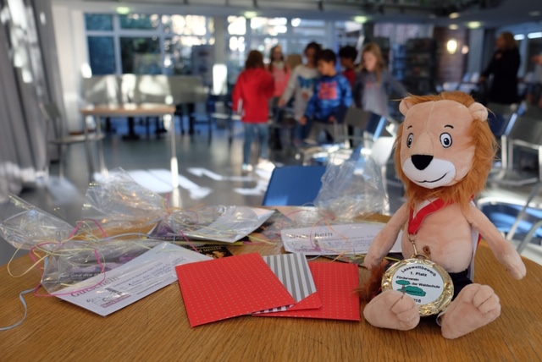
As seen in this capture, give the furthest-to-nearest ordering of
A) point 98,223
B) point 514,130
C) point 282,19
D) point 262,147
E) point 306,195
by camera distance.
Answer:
1. point 282,19
2. point 262,147
3. point 514,130
4. point 306,195
5. point 98,223

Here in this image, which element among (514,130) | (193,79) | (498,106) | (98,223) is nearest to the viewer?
(98,223)

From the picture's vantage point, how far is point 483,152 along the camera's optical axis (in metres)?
0.76

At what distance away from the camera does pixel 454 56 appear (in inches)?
544

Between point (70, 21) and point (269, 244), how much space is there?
9.30 m

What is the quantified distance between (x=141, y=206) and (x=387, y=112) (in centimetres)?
407

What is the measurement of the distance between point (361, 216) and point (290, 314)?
0.60 m

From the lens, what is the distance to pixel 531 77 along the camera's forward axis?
35.0 ft

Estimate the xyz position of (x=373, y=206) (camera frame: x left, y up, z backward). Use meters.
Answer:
(-0.30, -0.08, -1.32)

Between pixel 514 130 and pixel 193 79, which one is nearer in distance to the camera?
pixel 514 130

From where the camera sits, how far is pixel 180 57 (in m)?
11.0

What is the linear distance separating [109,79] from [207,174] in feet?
15.6

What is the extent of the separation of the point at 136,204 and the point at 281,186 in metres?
0.67

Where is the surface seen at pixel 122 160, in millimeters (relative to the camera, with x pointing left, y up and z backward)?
(2000, 279, -6027)

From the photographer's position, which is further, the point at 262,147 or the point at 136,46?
the point at 136,46

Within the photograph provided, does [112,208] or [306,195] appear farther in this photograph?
[306,195]

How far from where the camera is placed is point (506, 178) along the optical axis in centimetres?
300

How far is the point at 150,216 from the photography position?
1.27m

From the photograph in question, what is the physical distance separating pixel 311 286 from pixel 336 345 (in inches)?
7.3

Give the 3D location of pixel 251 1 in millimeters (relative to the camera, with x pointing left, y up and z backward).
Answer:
(396, 3738, -9305)

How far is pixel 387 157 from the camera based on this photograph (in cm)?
270

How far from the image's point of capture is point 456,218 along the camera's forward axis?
2.60 feet

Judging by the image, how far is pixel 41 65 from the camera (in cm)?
568
